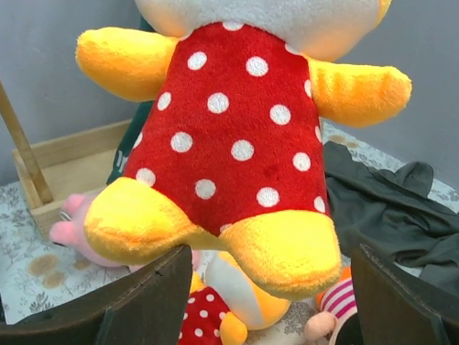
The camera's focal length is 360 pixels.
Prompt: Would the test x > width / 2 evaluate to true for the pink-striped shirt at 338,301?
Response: Yes.

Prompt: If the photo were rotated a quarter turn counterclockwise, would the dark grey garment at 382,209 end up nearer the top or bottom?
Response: Top.

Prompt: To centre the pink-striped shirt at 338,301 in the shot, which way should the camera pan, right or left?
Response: Right.

